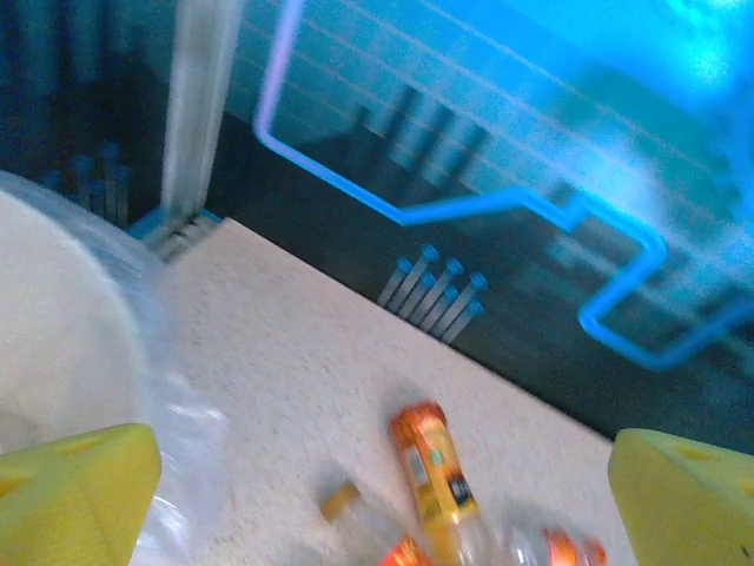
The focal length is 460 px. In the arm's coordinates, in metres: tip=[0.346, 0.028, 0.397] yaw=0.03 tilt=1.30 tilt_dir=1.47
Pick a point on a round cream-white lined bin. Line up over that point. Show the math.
Round cream-white lined bin: pixel (55, 348)
Going straight down, the gripper lands: below the picture
Error right in the picture ≈ -0.105 m
Error up in the picture ≈ 0.083 m
Picture right, in the arm's axes = (cos(yaw), sin(yaw)) = (cos(0.03), sin(0.03)) = (1.000, 0.030)
Picture up, in the arm's axes = (-sin(yaw), cos(yaw)) = (-0.030, 1.000)
Move = error right × picture right + error up × picture up = -0.105 × (1.000, 0.030) + 0.083 × (-0.030, 1.000) = (-0.107, 0.080) m
Target = tip + move = (0.346, 0.028) + (-0.107, 0.080) = (0.239, 0.108) m
Distance to move = √((-0.107)² + 0.080²) = 0.134 m
Lined up before moving (within 0.02 m)? 0.134 ≥ 0.02, so no
